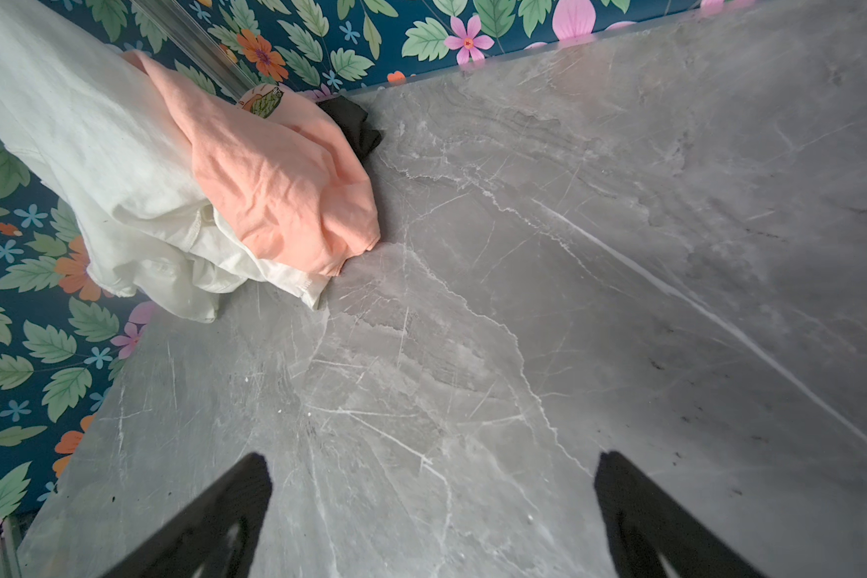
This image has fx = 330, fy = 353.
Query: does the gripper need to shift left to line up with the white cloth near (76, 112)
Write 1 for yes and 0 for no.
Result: 1
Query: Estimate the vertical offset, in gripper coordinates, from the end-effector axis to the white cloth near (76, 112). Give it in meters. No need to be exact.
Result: 0.08m up
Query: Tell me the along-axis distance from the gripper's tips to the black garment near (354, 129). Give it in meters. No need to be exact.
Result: 0.39m
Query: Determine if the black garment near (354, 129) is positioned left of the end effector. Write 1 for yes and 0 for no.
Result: 1
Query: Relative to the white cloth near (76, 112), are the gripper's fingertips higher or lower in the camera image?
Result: lower
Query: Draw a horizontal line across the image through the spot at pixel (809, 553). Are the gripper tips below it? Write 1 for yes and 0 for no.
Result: 0
